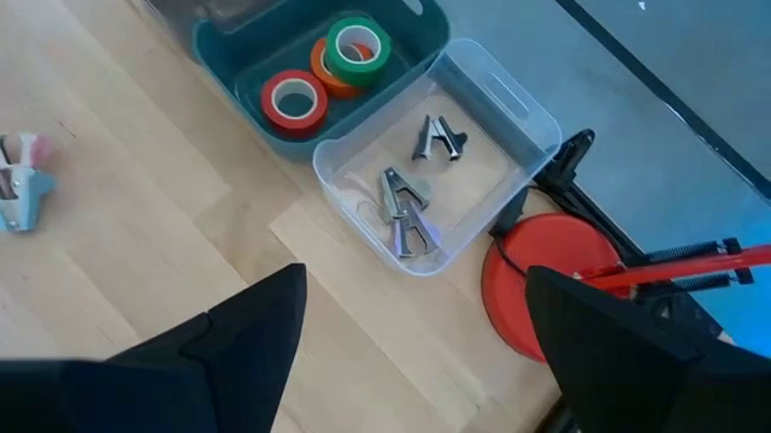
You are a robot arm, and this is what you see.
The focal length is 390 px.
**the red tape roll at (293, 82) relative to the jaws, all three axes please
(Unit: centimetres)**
9.9 cm left, 4.3 cm up and 30.8 cm forward to reach the red tape roll at (293, 82).

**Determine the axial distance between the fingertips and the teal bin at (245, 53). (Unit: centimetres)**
About 31.5 cm.

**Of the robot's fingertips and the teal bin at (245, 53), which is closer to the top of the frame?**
The teal bin at (245, 53) is nearer the top of the frame than the robot's fingertips.

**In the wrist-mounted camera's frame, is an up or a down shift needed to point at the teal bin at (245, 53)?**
Move the hand up.

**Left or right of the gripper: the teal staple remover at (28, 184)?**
left

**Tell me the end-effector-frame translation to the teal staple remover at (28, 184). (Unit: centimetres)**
Using the gripper's own axes, the move from the fingertips to the teal staple remover at (28, 184) is 30.7 cm left, 3.4 cm down and 21.6 cm forward.

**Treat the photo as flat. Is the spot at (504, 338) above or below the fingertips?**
The spot at (504, 338) appears below the fingertips in the photo.

